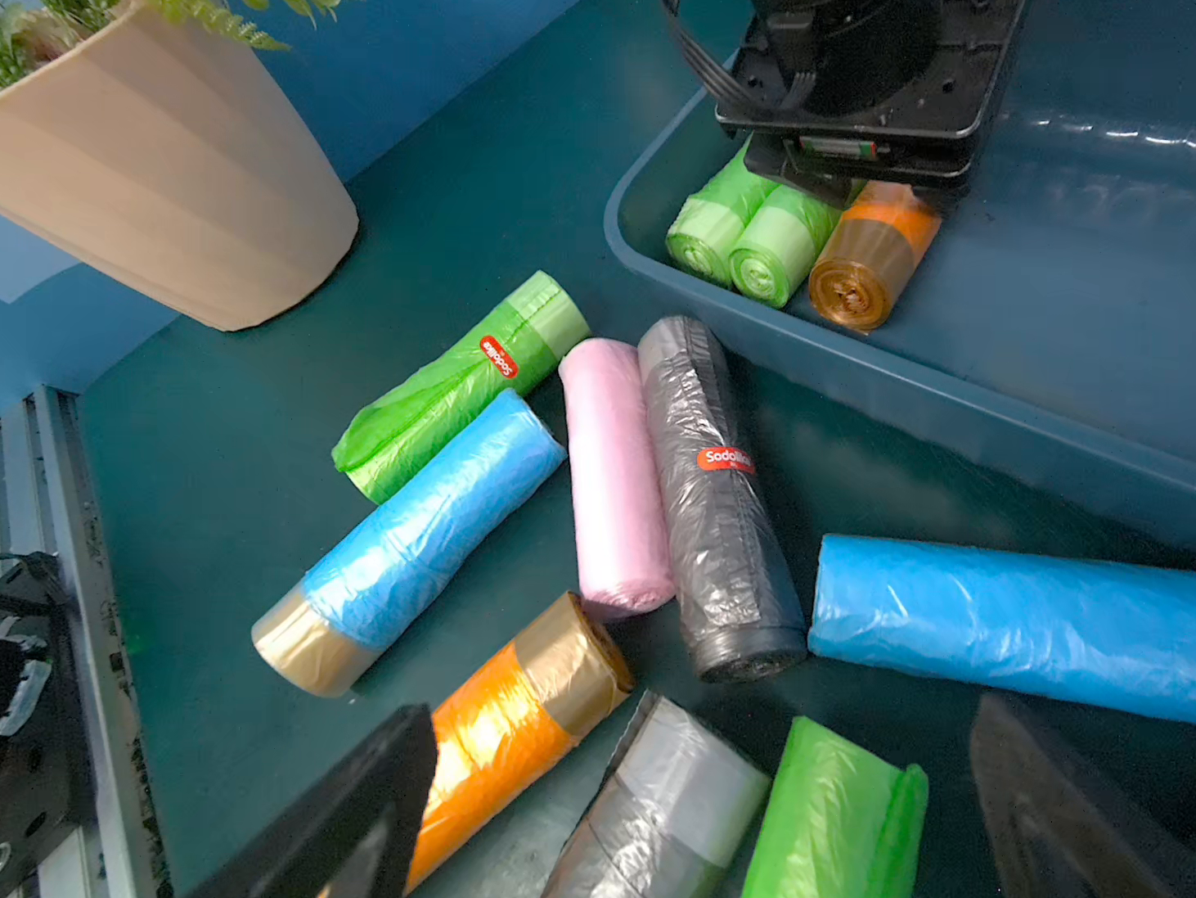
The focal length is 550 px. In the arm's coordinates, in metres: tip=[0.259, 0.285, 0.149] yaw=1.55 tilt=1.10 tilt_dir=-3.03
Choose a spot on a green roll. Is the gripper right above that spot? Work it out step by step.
Green roll: at (830, 831)
Where the gripper would land: (772, 800)
Offset right in the picture ≈ 0.017 m
Offset up in the picture ≈ -0.008 m
Picture right, in the arm's axes = (cos(yaw), sin(yaw)) = (cos(1.55), sin(1.55)) = (0.021, 1.000)
Picture up, in the arm's axes = (-sin(yaw), cos(yaw)) = (-1.000, 0.021)
Move = offset right × picture right + offset up × picture up = 0.017 × (0.021, 1.000) + (-0.008) × (-1.000, 0.021) = (0.008, 0.017) m
New position = tip + move = (0.259, 0.285) + (0.008, 0.017) = (0.267, 0.302) m
Length of the move = √(0.008² + 0.017²) = 0.019 m
Lined up (within 0.02 m)? 0.019 < 0.02, so yes
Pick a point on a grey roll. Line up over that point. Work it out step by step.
Grey roll: at (659, 831)
Where the gripper would land: (772, 800)
Offset right in the picture ≈ -0.035 m
Offset up in the picture ≈ -0.009 m
Picture right, in the arm's axes = (cos(yaw), sin(yaw)) = (cos(1.55), sin(1.55)) = (0.021, 1.000)
Picture up, in the arm's axes = (-sin(yaw), cos(yaw)) = (-1.000, 0.021)
Move = offset right × picture right + offset up × picture up = -0.035 × (0.021, 1.000) + (-0.009) × (-1.000, 0.021) = (0.008, -0.035) m
New position = tip + move = (0.259, 0.285) + (0.008, -0.035) = (0.267, 0.250) m
Length of the move = √(0.008² + (-0.035)²) = 0.036 m
Lined up to begin with (within 0.02 m)? 0.036 ≥ 0.02, so no
